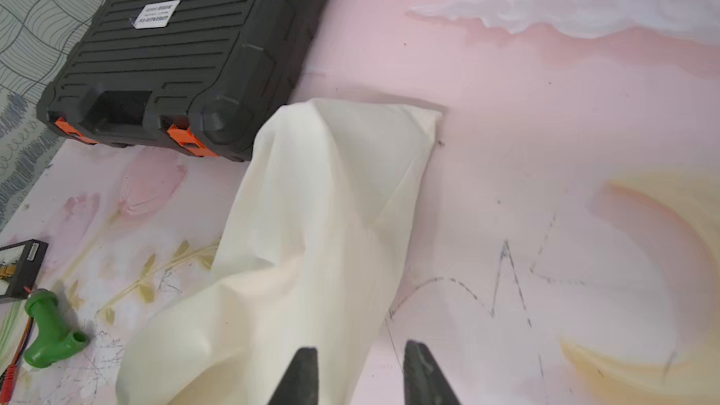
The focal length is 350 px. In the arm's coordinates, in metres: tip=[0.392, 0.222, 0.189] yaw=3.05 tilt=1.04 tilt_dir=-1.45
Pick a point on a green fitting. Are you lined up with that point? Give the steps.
Green fitting: pixel (53, 328)
Going straight down, the gripper lands at: (446, 381)
Offset right in the image ~ -0.402 m
Offset up in the image ~ 0.045 m
Image right, in the arm's axes = (cos(yaw), sin(yaw)) = (cos(3.05), sin(3.05)) = (-0.996, 0.091)
Image up, in the arm's axes = (-sin(yaw), cos(yaw)) = (-0.091, -0.996)
Move = offset right * image right + offset up * image up = -0.402 * (-0.996, 0.091) + 0.045 * (-0.091, -0.996) = (0.396, -0.081) m
Goal = tip + move = (0.392, 0.222) + (0.396, -0.081) = (0.788, 0.141) m
Length of the move = sqrt(0.396**2 + (-0.081)**2) = 0.404 m
Lined up (within 0.02 m)? 0.404 >= 0.02, so no
